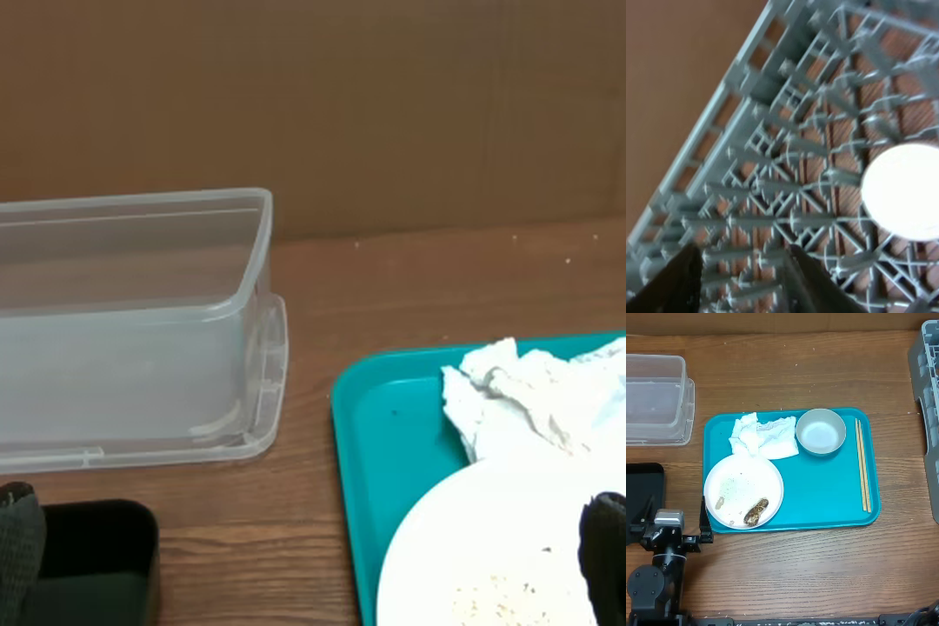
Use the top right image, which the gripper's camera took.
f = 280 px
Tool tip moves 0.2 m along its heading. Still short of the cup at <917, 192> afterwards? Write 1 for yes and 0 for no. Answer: 0
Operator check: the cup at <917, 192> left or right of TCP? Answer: Right.
